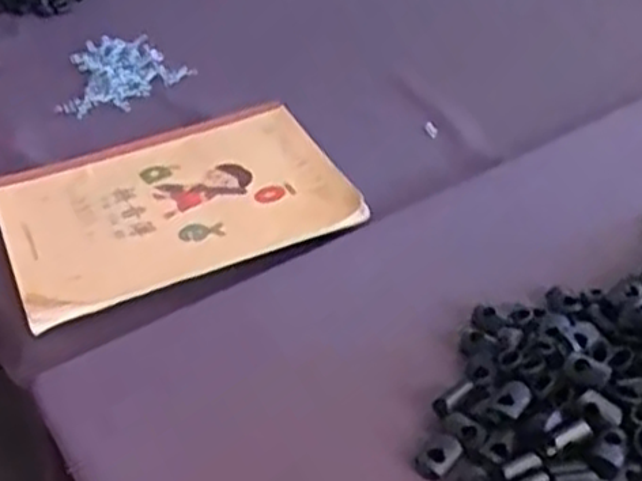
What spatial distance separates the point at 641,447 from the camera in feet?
1.266

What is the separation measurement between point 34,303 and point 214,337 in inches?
4.21

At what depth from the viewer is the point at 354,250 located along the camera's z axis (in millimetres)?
520

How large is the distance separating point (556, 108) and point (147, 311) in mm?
354

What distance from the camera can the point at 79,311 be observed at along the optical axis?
0.499 meters

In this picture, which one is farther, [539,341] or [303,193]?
[303,193]

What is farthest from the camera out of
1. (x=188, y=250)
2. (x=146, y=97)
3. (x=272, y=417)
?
(x=146, y=97)

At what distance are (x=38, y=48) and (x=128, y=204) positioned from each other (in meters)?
0.286

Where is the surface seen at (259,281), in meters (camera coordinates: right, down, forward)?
(-0.035, 0.023, 0.502)

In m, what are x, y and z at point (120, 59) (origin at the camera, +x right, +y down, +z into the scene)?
(-0.167, -0.151, 0.742)

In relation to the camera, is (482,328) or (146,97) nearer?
(482,328)

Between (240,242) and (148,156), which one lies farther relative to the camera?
(148,156)

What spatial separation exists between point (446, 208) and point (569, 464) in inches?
7.69

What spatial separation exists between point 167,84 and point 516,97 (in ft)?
0.889

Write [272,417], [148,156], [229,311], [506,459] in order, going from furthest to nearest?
[148,156]
[229,311]
[272,417]
[506,459]

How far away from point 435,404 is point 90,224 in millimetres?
249

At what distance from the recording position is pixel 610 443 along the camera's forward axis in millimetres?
387

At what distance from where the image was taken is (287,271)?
50.9 cm

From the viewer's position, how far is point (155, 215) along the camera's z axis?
1.835 ft

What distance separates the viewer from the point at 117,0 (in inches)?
33.38

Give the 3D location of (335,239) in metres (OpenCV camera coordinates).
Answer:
(0.008, 0.000, 0.529)

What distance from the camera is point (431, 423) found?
41.0 centimetres

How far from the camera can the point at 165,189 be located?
1.888 feet
